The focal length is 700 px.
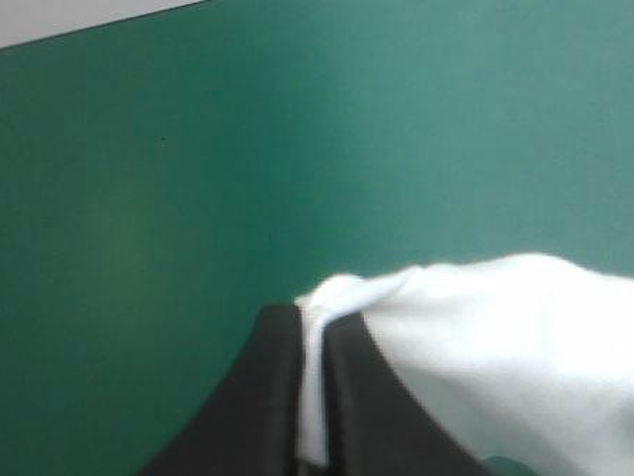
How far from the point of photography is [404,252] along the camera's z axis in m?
0.423

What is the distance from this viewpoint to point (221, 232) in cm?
45.5

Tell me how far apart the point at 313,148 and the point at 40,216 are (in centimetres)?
19.7

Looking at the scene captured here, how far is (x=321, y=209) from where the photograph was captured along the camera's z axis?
0.447m

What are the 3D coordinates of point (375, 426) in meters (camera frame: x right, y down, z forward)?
(0.007, 0.021, 0.082)

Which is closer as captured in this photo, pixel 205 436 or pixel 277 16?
pixel 205 436

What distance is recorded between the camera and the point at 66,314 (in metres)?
0.452

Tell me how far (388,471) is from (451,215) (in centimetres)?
36.5

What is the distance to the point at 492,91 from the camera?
1.509ft

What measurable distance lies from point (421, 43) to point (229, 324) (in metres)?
0.234

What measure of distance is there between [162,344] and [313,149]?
0.157 m

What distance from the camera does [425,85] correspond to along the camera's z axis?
472mm

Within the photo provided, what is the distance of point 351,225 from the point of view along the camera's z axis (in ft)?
1.437

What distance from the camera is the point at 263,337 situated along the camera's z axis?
4.09 inches

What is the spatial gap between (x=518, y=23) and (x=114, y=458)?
374 millimetres

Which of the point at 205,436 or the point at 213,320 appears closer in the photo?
the point at 205,436

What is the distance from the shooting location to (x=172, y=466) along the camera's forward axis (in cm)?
7.4

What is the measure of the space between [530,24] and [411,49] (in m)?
0.082

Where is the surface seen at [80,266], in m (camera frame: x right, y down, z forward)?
(-0.155, 0.018, 0.465)

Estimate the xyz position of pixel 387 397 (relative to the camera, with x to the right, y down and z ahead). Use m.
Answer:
(0.009, 0.019, 0.089)
